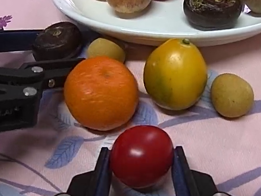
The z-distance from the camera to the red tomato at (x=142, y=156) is 10.5 centimeters.
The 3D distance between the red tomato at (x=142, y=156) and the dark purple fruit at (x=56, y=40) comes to 12.1 centimeters.
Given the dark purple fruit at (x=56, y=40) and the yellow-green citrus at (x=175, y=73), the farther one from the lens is the dark purple fruit.
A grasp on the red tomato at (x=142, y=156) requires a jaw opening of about 2.9 centimeters.
